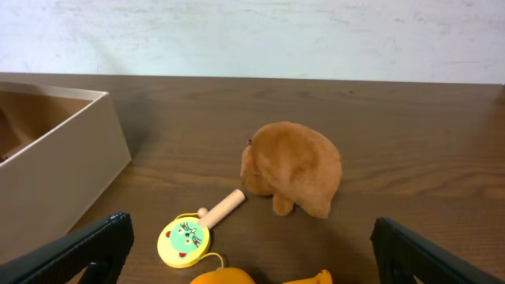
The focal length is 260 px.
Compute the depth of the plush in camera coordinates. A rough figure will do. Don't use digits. twenty-five centimetres
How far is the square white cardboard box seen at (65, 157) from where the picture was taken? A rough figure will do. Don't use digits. twenty-five centimetres
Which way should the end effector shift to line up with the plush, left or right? right
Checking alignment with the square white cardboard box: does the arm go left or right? left
